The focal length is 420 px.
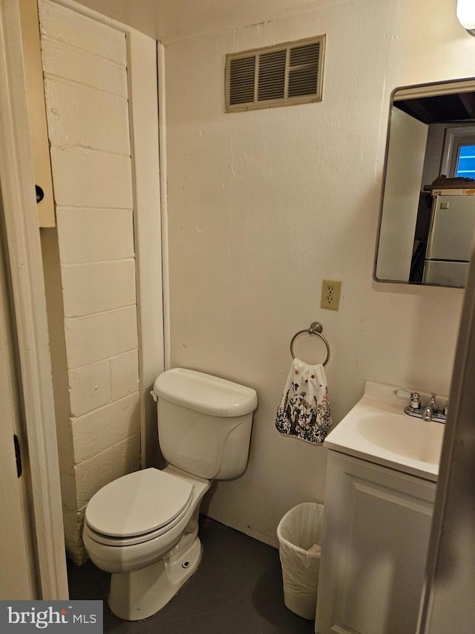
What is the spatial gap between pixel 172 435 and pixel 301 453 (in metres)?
0.57

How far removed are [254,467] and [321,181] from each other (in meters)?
1.28

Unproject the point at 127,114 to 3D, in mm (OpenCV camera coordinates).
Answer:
(-457, -837, 1745)

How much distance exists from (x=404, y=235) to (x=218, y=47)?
40.9 inches

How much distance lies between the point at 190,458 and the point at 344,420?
77 centimetres

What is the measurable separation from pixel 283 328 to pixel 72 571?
4.52 ft

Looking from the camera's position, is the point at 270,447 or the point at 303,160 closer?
the point at 303,160

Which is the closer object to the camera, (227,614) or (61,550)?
(61,550)

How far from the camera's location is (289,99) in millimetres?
1567

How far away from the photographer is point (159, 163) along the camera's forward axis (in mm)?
1896

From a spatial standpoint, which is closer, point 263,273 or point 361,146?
point 361,146

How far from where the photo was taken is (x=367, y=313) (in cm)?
156

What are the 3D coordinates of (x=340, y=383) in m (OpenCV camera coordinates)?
(0.41, 0.26, 1.67)

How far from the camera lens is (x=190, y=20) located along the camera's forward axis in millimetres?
1567

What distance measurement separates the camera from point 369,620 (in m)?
1.35

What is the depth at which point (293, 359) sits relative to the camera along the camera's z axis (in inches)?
68.2

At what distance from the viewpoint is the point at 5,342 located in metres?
0.77

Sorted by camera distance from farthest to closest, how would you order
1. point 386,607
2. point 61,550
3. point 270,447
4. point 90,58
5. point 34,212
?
point 270,447
point 90,58
point 386,607
point 61,550
point 34,212

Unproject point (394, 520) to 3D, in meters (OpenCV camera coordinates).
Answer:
(0.46, 0.60, 1.24)

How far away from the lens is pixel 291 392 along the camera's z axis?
1.66m

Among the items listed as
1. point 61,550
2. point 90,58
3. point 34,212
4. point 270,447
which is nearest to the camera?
point 34,212

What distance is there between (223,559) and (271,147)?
1.78 meters

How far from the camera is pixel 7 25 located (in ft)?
2.34
